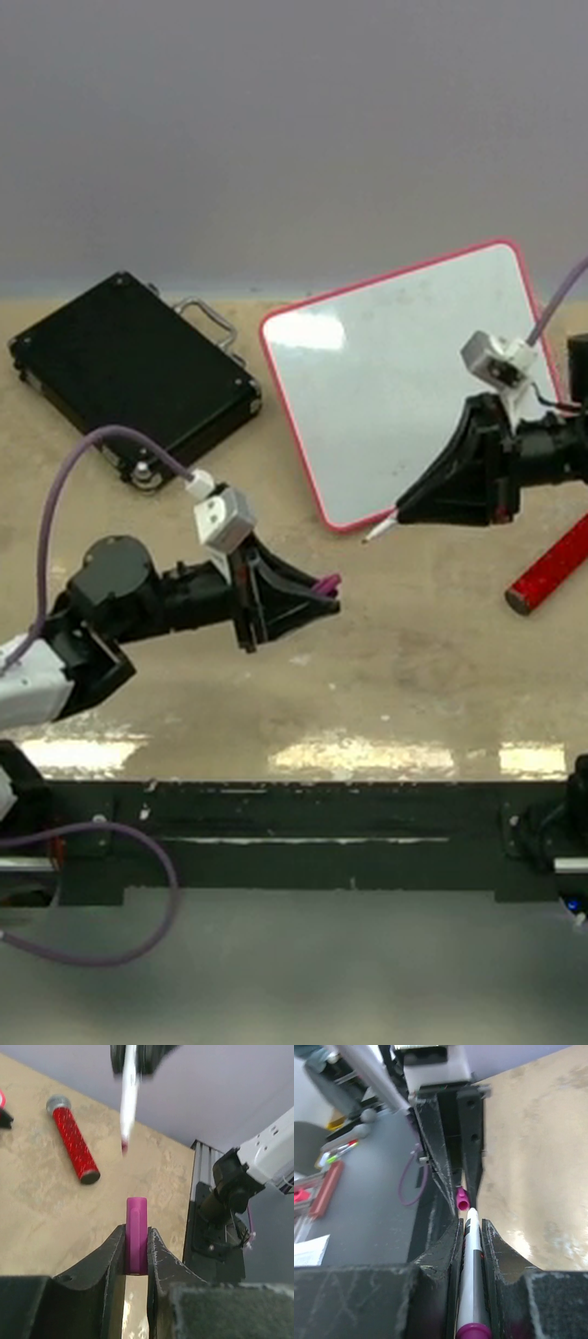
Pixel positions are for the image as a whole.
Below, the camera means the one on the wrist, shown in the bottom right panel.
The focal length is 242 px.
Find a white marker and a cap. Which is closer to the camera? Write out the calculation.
White marker: at (471, 1278), depth ≈ 9.4 cm
Cap: at (463, 1198), depth ≈ 23.2 cm
Depths: 9.4 < 23.2
Closer to the camera: white marker
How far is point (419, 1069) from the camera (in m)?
0.210
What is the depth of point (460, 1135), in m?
0.244
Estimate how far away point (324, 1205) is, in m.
0.735
